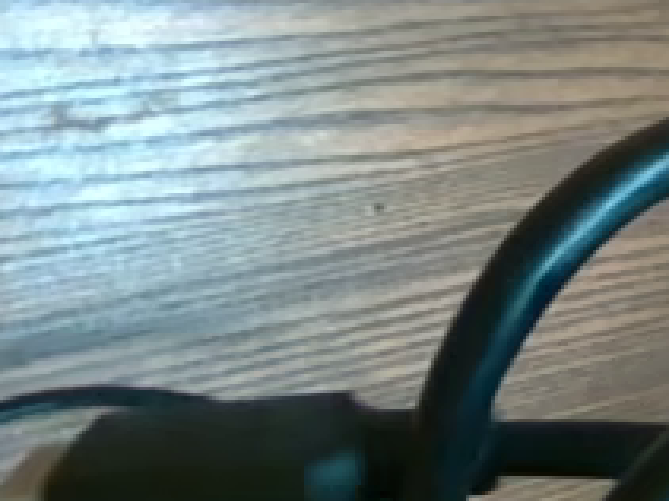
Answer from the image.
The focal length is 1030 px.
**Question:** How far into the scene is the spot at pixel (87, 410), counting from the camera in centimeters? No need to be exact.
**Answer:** Its depth is about 24 cm.

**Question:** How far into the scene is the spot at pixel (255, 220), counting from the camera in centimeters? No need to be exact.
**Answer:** Its depth is about 26 cm.

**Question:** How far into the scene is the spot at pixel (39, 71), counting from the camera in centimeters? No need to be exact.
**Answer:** Its depth is about 24 cm.

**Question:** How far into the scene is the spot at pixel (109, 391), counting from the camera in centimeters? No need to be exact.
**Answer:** Its depth is about 25 cm.

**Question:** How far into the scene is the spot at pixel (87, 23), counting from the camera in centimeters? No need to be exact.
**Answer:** Its depth is about 25 cm.

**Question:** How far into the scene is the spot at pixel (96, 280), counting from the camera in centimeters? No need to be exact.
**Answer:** Its depth is about 25 cm.

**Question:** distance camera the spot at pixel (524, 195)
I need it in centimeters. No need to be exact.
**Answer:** 29 cm, roughly.

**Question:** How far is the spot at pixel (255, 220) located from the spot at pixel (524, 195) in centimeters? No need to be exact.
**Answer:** 8 cm

